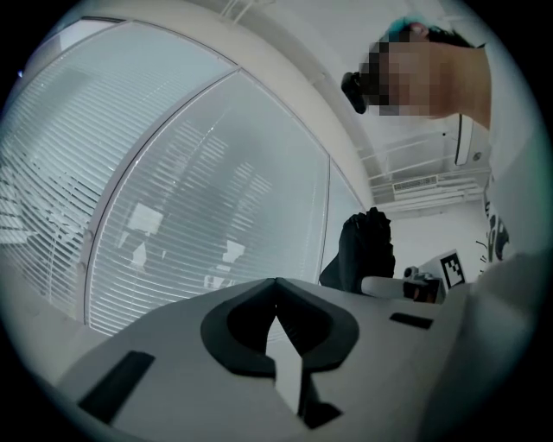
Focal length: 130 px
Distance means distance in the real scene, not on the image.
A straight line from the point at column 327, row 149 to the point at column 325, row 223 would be 762 mm long.
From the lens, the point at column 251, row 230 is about 532 mm away.
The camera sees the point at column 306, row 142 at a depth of 912 mm.
